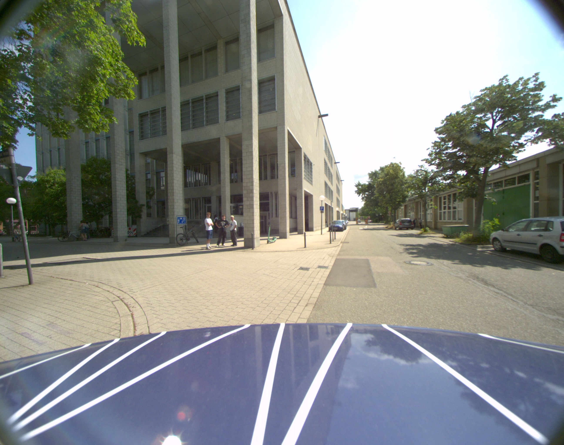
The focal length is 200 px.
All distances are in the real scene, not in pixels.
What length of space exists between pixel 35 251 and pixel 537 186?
28.2 m

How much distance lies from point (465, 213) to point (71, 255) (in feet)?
91.1

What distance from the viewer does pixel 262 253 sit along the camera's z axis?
978cm

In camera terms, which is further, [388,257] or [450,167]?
[450,167]

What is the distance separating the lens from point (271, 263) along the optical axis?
777cm

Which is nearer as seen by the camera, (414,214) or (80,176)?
(80,176)

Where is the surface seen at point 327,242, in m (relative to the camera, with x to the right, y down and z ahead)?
(3.18, 1.25, 14.16)

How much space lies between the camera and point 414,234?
63.8 feet

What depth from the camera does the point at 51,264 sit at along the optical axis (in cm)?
729

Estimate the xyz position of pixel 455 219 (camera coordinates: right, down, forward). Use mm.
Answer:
(17764, -504, 20370)

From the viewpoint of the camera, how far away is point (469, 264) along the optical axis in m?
6.89

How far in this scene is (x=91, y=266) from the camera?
684cm

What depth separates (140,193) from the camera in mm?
21073

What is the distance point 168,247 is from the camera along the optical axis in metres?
11.9

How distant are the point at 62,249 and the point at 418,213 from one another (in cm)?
4076

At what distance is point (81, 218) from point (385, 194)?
35.6 m

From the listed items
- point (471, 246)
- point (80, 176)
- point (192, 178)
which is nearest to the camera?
point (471, 246)

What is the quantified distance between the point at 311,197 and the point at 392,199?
14.9 m

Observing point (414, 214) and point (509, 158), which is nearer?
point (509, 158)

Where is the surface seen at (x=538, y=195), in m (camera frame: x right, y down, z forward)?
(13.95, -1.57, 10.83)

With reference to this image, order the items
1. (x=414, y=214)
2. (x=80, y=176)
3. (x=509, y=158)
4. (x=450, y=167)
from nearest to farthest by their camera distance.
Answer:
(x=509, y=158) < (x=450, y=167) < (x=80, y=176) < (x=414, y=214)

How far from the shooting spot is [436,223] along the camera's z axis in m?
24.9

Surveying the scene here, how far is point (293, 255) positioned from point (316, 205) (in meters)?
20.3
